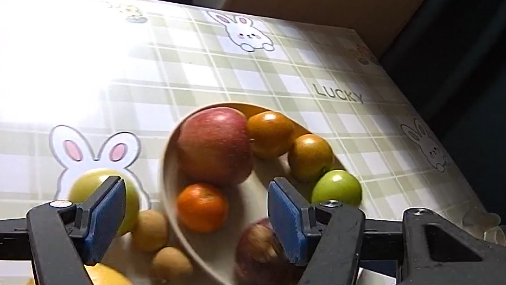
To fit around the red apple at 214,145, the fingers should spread 2 inches.
